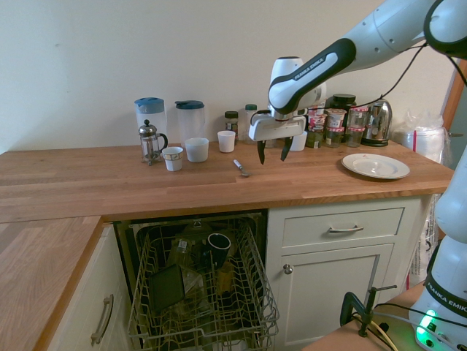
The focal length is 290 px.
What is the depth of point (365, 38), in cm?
60.7
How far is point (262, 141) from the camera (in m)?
0.95
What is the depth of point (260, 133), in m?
0.93
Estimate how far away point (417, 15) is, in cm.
53.6
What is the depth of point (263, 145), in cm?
96.5
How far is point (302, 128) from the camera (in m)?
0.99
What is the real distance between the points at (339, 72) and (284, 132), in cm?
32.7
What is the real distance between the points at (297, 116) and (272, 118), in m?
0.08
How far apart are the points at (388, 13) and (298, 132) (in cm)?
46.2
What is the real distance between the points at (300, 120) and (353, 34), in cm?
36.4
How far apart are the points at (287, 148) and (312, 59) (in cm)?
38.2
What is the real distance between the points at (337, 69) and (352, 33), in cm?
7.6
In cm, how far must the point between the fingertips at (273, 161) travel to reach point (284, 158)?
4.3
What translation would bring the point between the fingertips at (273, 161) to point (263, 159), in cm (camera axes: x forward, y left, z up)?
-3.8, 4.0, 0.3
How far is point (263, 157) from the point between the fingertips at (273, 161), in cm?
6.0
